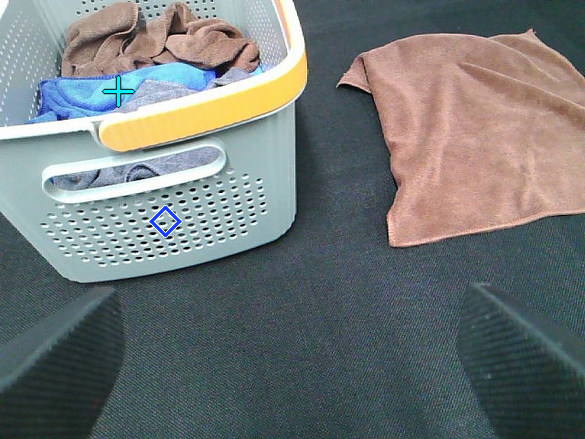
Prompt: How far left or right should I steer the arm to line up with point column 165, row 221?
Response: 9.6 cm left, more or less.

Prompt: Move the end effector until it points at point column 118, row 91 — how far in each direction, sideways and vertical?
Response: Slide 17.6 cm left and 1.0 cm up.

